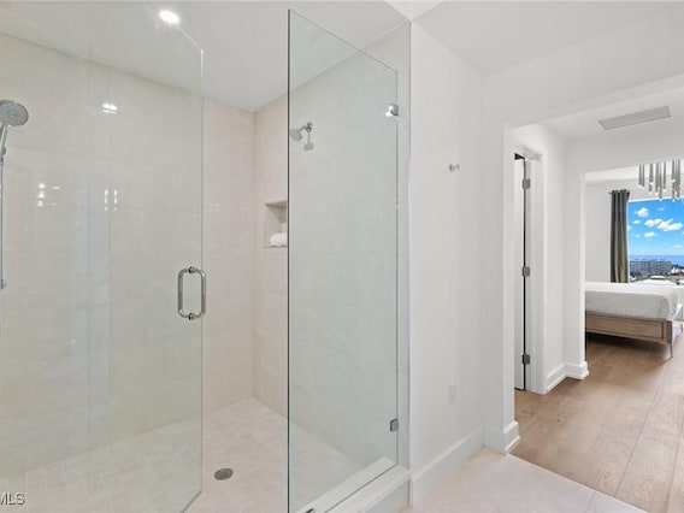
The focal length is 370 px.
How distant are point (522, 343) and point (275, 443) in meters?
2.34

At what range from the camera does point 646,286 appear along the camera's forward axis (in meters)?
5.18

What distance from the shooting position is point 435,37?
1998 millimetres

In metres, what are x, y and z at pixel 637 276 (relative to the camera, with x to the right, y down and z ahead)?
(5.62, 0.38, 7.23)

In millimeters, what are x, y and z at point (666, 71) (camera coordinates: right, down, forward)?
(1527, -873, 1795)

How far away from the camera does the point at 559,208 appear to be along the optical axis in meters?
3.72

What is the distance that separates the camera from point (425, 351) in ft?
6.48

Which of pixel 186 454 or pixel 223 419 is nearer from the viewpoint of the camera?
pixel 186 454

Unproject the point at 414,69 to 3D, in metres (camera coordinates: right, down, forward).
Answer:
(0.37, -0.96, 1.89)

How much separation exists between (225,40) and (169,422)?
7.04 ft

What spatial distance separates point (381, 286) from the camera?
6.11ft

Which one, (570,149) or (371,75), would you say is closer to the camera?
(371,75)

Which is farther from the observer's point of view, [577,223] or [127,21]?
[577,223]

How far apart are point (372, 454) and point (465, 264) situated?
3.98ft

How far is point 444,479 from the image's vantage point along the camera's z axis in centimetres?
204

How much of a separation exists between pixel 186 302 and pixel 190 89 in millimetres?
1217

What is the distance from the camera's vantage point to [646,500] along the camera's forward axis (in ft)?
6.22

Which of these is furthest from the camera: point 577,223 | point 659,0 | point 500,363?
point 577,223

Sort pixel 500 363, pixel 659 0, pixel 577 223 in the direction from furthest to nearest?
pixel 577 223
pixel 500 363
pixel 659 0

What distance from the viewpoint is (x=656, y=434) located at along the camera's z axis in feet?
8.33

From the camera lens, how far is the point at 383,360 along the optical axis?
1868 millimetres

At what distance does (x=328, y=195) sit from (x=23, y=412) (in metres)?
1.85

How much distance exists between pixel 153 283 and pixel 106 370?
0.53 meters
